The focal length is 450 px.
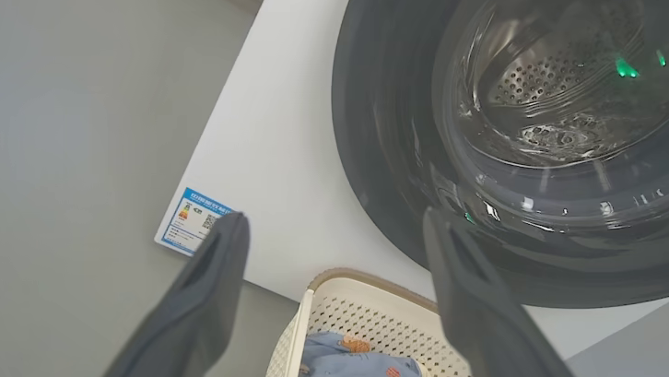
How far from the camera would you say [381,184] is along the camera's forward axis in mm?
433

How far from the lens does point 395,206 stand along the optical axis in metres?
0.448

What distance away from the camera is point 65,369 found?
1.478ft

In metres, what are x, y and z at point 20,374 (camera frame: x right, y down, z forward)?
(-0.284, 0.169, 0.429)

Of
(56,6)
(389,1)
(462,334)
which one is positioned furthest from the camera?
(56,6)

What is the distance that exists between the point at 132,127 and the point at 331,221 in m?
0.370

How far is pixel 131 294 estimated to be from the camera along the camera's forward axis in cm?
52.8

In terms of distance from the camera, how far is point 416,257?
1.607ft

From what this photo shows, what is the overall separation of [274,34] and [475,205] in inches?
10.13

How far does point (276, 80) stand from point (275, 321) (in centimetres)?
33.2

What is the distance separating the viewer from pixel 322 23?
36.4cm

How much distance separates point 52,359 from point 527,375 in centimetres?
49.8

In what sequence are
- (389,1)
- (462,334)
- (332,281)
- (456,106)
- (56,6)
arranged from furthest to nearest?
(56,6), (332,281), (456,106), (389,1), (462,334)

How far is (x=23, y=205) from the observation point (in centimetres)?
52.9

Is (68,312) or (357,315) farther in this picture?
(357,315)

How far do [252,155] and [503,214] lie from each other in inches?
10.37

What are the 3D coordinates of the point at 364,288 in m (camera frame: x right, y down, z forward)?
(0.036, 0.120, 0.562)

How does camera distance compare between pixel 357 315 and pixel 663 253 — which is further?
pixel 357 315

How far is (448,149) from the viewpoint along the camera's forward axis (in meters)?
0.439

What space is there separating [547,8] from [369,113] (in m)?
0.181

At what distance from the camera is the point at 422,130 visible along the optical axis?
0.411m

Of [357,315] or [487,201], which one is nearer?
[487,201]

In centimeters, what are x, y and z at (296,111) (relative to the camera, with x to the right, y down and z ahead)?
(-3.6, -7.1, 42.1)
